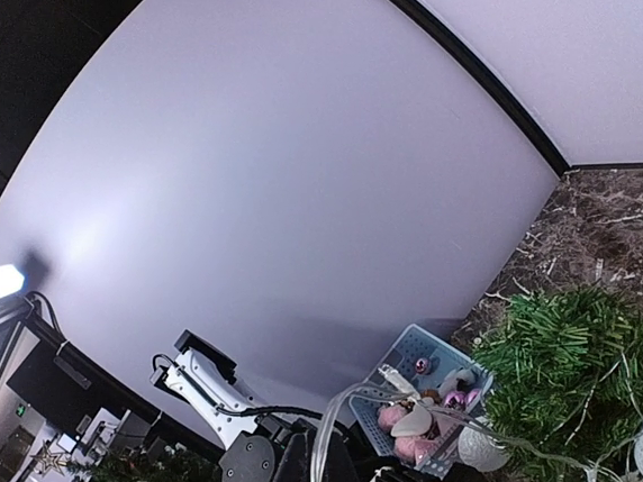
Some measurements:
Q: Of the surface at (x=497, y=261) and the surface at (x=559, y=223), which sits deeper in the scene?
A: The surface at (x=497, y=261)
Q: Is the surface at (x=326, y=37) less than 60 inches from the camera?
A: Yes
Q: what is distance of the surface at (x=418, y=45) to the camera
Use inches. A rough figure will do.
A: Approx. 29 inches
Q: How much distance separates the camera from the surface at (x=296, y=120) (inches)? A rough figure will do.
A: Approx. 28 inches
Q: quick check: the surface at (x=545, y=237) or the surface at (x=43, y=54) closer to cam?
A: The surface at (x=545, y=237)
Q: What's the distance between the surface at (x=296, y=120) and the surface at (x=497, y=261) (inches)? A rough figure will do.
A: Approx. 21 inches
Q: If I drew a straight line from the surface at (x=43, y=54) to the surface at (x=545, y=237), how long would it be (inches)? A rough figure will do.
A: Approx. 119 inches
